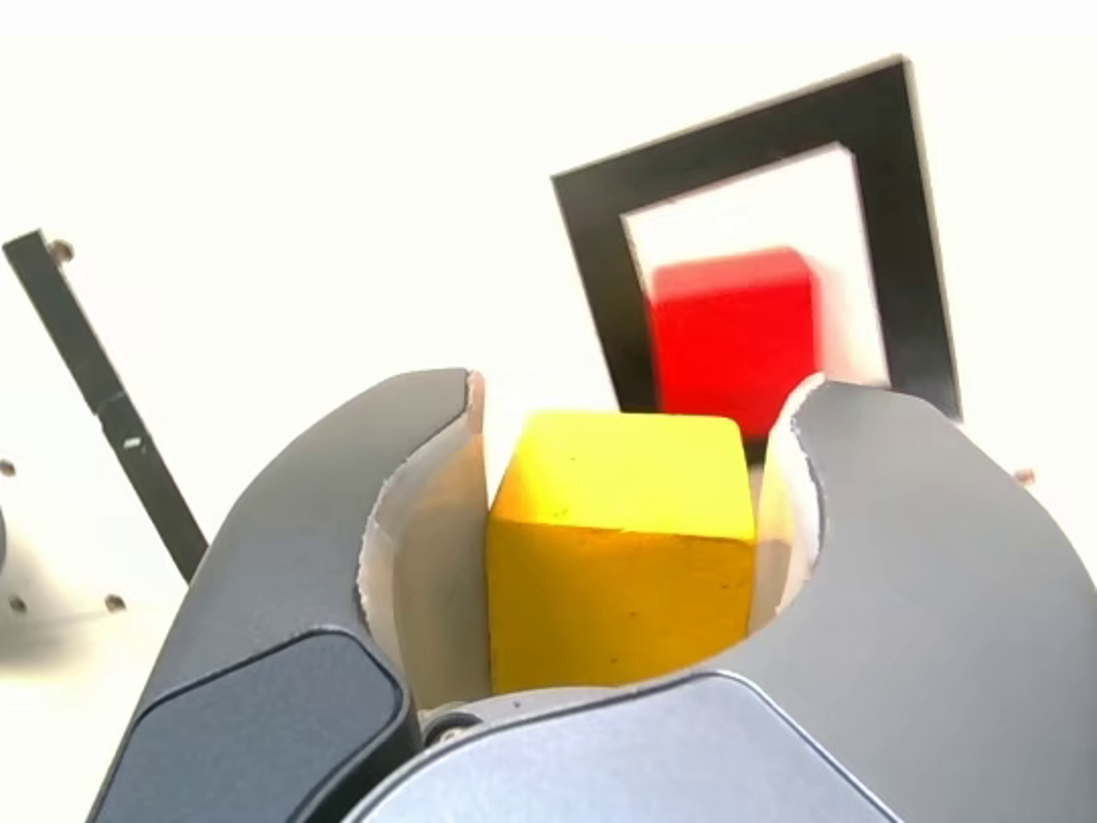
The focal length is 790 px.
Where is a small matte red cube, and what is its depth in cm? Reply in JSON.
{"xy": [735, 319], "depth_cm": 19.8}
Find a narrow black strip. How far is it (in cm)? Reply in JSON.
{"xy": [31, 262], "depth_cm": 27.8}
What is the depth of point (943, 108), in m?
0.205
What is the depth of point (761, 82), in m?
0.211
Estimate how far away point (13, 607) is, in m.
0.351
